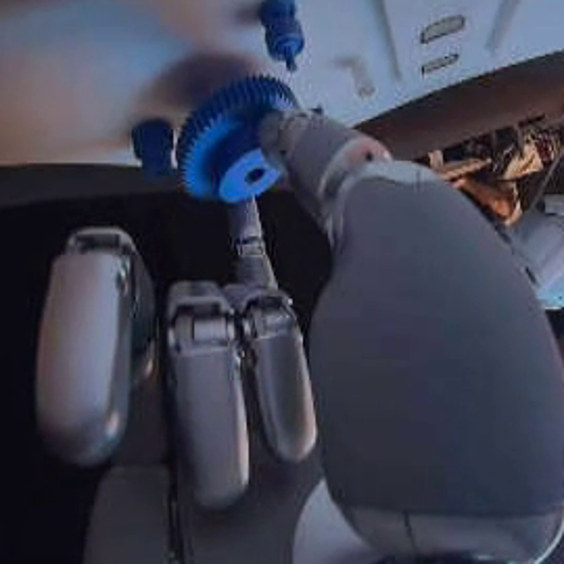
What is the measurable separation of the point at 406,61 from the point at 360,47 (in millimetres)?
29

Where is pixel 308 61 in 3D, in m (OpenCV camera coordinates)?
(0.011, -0.085, 0.120)

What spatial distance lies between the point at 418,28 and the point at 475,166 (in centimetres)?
151.7

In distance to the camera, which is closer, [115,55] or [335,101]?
[115,55]

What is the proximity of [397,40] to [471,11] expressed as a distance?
0.037 m

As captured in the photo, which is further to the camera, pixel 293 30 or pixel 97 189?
pixel 97 189

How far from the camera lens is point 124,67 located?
0.085 meters

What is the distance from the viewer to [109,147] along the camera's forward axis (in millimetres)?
134

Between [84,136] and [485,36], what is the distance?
0.215 meters

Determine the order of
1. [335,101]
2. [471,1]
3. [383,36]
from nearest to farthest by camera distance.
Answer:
[471,1], [383,36], [335,101]

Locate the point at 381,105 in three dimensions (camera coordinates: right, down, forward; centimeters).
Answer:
(7.7, -11.3, 19.7)

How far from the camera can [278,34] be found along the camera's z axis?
79mm

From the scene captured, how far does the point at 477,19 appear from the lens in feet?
0.291

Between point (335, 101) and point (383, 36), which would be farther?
point (335, 101)

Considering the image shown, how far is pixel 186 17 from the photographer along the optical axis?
0.075 meters

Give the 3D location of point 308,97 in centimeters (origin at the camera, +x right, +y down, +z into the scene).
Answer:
(1.4, -9.0, 15.7)

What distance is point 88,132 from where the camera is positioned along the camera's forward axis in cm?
11.3

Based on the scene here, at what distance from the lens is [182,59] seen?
9.4 cm

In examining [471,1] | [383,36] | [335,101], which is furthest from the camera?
[335,101]

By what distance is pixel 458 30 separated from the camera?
0.315ft

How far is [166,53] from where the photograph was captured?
8.7 centimetres

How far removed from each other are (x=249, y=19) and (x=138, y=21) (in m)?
0.039

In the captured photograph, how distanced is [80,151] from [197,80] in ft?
0.242
